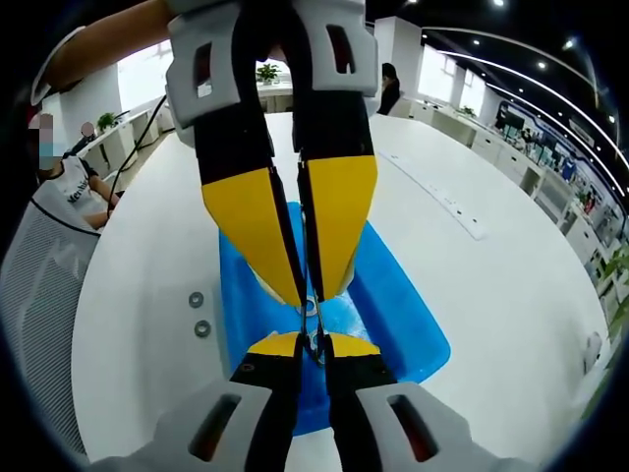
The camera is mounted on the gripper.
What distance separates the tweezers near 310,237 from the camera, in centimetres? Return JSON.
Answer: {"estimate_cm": 6.5}
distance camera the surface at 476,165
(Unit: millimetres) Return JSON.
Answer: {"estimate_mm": 505}
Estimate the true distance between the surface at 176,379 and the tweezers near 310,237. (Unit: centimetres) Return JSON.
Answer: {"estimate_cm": 16.3}
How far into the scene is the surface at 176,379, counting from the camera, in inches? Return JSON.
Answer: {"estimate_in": 4.3}
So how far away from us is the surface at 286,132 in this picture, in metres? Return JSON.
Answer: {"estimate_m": 0.494}
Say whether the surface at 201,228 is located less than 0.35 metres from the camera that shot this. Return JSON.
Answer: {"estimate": true}
